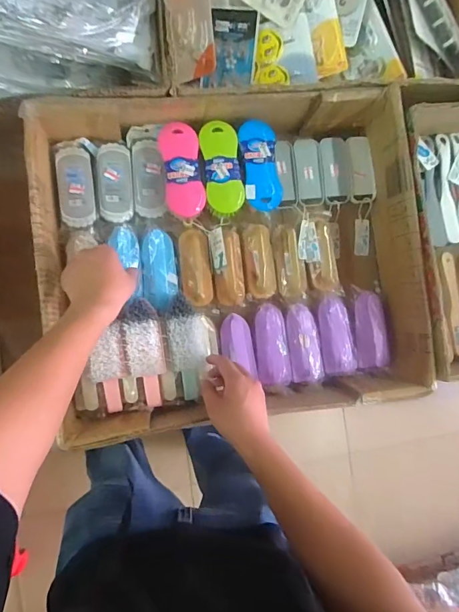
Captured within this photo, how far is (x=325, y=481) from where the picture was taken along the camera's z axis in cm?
157.8

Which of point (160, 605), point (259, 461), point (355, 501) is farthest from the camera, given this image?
point (355, 501)

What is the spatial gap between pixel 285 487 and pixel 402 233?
1.430 ft

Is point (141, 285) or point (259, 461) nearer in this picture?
point (259, 461)

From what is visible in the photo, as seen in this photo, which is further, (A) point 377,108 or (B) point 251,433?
(A) point 377,108

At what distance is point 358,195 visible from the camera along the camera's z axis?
760 mm

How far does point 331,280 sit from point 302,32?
42.5 centimetres

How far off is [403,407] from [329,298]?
1077 mm

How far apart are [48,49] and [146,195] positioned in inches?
9.27

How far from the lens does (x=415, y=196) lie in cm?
65.4

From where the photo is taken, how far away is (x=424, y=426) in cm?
159.6

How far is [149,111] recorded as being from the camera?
629 mm

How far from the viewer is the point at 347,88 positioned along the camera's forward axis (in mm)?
658

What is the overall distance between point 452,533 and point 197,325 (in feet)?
4.979

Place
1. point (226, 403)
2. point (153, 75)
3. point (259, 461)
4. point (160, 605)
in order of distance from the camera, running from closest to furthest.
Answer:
1. point (160, 605)
2. point (259, 461)
3. point (226, 403)
4. point (153, 75)

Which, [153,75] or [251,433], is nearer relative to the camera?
[251,433]

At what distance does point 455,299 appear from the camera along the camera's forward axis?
766 millimetres

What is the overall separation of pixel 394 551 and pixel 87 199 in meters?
1.619

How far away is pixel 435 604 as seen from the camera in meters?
1.193

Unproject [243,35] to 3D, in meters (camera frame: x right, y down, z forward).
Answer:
(0.023, -0.457, 0.695)

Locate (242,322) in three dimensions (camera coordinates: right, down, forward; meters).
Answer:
(0.022, 0.027, 0.690)

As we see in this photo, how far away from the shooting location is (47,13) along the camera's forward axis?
52.5 centimetres

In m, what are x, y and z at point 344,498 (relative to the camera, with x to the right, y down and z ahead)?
(0.433, 0.725, 1.548)
